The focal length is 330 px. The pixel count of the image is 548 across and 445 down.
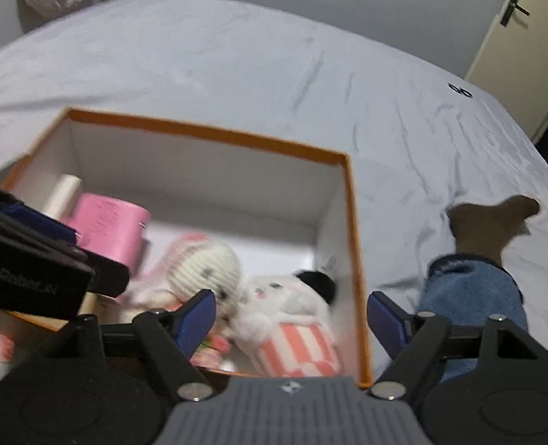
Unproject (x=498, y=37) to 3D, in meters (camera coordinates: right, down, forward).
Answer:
(1.300, -1.103, 1.343)

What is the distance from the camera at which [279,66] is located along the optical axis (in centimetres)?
62.6

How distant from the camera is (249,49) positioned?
666 mm

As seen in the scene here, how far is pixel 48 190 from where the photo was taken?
231 millimetres

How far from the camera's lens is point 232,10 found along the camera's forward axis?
92.5cm

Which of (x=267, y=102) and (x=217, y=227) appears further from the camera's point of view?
(x=267, y=102)

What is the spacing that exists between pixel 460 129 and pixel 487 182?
0.196 m

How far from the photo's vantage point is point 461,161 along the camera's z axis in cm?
52.8

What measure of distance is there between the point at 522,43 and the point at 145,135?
216.1cm

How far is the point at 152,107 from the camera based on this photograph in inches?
16.89

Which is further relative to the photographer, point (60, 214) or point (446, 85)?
point (446, 85)

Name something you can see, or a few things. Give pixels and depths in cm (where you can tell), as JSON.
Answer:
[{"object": "cream door", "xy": [531, 32], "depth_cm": 123.2}, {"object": "plush toy", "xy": [290, 318]}]

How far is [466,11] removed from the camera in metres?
1.319

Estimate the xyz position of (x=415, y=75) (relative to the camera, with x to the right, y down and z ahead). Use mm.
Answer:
(423, -447, 847)

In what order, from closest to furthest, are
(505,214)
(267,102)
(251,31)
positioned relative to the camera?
(505,214) < (267,102) < (251,31)

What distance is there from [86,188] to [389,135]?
1.532 feet

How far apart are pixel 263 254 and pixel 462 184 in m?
0.382

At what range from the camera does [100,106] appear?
0.410m
